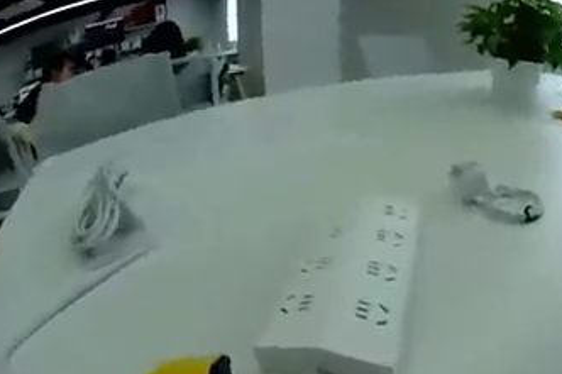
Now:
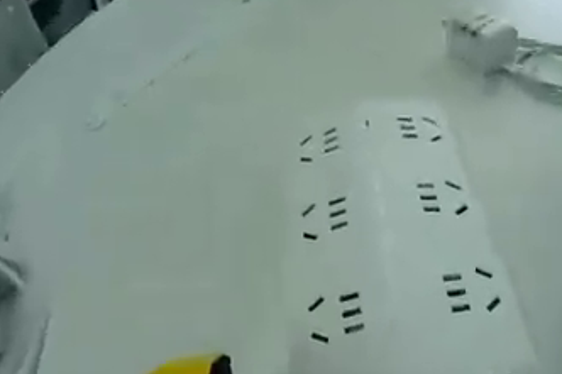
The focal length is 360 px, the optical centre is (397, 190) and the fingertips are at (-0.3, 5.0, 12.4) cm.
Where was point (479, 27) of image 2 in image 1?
[464, 169]
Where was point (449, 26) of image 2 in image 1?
[451, 170]
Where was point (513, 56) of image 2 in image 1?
[486, 193]
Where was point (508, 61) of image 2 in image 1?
[478, 195]
